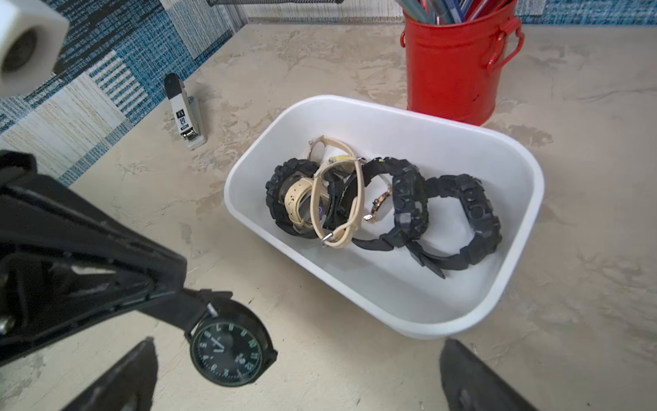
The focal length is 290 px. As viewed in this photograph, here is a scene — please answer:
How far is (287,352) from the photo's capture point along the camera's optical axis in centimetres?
25.0

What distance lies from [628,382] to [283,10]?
0.720m

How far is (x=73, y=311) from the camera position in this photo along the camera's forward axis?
4.98 inches

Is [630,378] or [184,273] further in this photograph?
[630,378]

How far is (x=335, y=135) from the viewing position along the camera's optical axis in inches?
13.97

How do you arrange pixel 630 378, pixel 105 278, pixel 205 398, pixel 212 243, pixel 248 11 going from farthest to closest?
pixel 248 11, pixel 212 243, pixel 205 398, pixel 630 378, pixel 105 278

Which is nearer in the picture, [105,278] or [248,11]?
[105,278]

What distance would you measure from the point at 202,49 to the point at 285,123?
0.529 m

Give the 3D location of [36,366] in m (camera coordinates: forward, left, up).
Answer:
(0.296, 0.329, -0.169)

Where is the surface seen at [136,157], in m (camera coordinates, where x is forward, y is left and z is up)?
(0.478, 0.343, 0.080)

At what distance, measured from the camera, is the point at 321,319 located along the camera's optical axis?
259 millimetres

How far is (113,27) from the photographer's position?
0.526 metres

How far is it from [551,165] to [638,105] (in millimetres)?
105

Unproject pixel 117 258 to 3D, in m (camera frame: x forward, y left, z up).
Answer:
(0.125, 0.099, -0.023)

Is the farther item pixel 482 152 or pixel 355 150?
pixel 355 150

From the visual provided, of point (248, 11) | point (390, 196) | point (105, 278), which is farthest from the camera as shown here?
point (248, 11)

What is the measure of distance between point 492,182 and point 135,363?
0.270 meters

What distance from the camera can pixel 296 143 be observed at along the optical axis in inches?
13.79

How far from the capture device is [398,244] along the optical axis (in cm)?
24.8

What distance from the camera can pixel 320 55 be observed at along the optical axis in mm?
510

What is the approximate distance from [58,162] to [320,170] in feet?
1.969

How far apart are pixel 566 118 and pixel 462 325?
261 millimetres

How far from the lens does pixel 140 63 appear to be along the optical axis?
58.8cm
